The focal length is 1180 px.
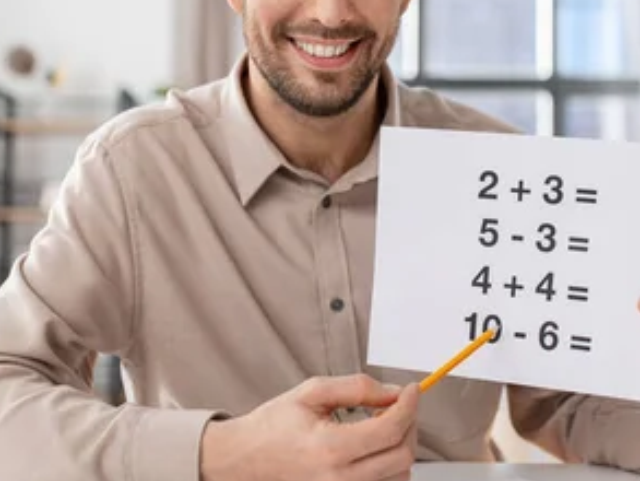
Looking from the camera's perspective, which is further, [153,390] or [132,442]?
[153,390]

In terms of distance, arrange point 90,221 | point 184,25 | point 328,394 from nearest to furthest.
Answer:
point 328,394 < point 90,221 < point 184,25

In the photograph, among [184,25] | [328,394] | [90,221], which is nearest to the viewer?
[328,394]

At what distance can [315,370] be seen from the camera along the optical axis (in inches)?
55.9

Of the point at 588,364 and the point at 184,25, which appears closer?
the point at 588,364

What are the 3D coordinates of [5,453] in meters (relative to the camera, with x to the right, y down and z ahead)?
(-0.28, 0.19, 1.08)

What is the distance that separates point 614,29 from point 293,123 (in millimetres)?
4617

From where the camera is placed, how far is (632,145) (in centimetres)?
105

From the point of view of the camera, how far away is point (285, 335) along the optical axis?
4.65ft

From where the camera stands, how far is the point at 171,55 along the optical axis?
5501 mm

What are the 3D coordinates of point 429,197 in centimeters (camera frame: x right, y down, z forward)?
(11, -4, 114)

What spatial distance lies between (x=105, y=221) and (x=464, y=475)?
1.68ft

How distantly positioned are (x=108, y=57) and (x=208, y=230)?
14.3ft

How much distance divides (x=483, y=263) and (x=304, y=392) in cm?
23

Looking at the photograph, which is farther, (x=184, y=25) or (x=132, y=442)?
(x=184, y=25)

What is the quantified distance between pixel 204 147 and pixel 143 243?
5.8 inches

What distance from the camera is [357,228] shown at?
57.1 inches

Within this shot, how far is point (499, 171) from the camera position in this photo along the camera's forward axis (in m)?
1.10

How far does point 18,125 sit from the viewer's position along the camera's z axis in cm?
523

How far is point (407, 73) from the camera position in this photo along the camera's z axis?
231 inches

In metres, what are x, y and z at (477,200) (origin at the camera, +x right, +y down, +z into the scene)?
(0.15, -0.04, 1.11)

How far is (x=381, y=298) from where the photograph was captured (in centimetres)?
114

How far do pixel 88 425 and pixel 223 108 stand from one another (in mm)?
570
